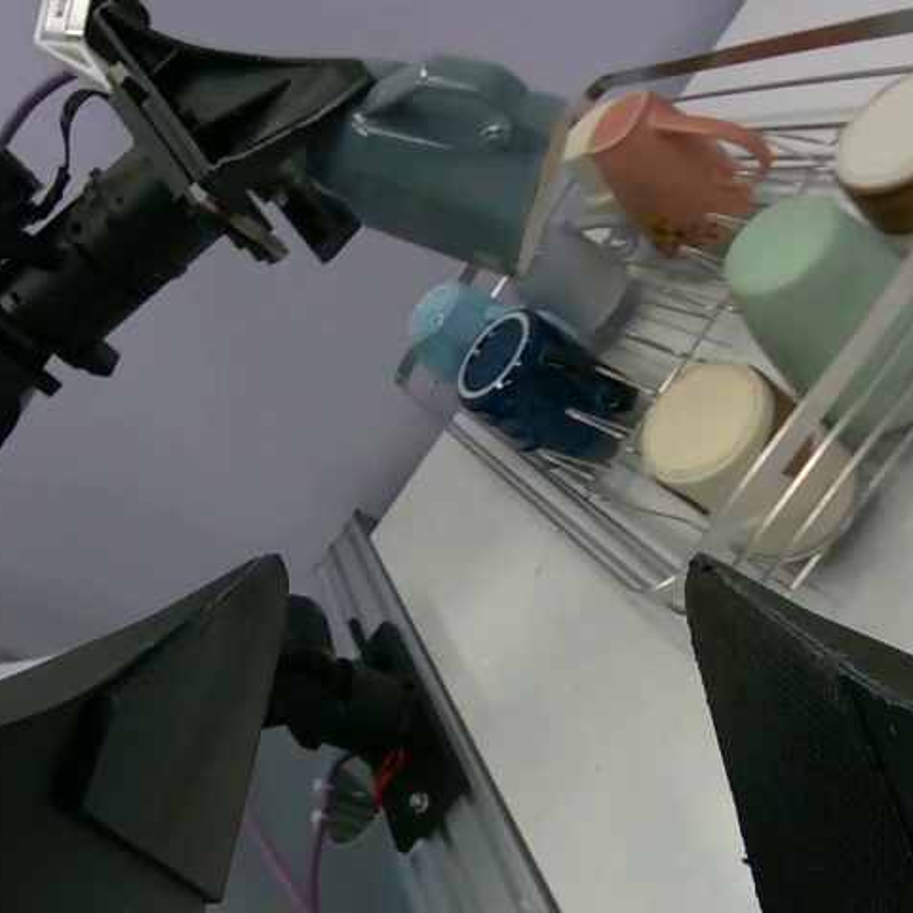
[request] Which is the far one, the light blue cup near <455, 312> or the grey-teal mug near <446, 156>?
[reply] light blue cup
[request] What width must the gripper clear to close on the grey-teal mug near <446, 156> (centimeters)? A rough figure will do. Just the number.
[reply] 9
